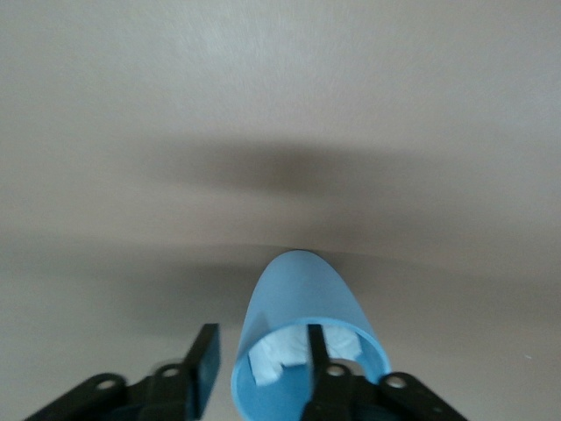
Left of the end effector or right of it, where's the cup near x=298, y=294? Confirmed: right.
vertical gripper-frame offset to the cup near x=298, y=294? Target offset 0.7 in up.
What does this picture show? A blue cup with something white inside lies on a plain pale surface, with the black fingers of a gripper reaching in from the bottom of the frame.
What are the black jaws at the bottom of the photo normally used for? Gripping and holding objects
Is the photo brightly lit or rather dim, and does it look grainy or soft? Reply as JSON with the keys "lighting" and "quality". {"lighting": "rather dim", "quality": "soft"}
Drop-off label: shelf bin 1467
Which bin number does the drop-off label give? The label gives bin number 1467.
